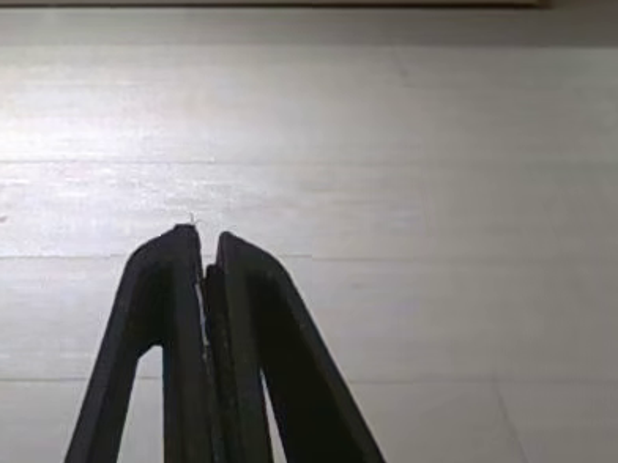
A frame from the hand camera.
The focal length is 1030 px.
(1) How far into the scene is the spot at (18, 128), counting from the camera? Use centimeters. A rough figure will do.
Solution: It's roughly 136 centimeters from the lens.
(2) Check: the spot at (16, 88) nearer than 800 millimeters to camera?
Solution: nope
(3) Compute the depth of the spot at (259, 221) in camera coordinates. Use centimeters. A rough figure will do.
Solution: Estimated at 123 centimeters.
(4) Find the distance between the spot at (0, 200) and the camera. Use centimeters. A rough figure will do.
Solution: 124 centimeters or so.
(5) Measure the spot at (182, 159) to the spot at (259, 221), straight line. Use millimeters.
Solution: I get 181 millimeters.
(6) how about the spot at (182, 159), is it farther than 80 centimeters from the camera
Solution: yep
